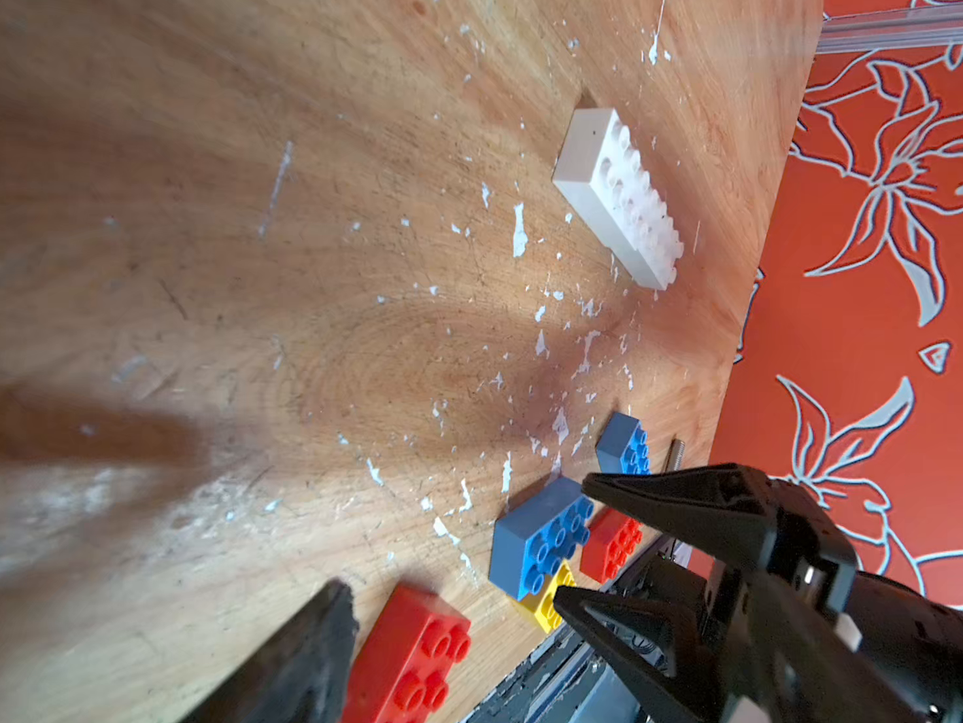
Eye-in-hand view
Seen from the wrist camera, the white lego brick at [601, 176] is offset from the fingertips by 1 inch to the right.
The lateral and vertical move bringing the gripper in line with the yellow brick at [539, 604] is 0 inches to the right and 5 inches down.
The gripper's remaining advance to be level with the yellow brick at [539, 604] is 3 inches.
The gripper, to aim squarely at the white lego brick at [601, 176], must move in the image up.
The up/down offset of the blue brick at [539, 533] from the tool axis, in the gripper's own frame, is 3 inches down.
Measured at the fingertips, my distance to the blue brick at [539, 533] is 5 inches.
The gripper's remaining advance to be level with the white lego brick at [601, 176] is 5 inches.
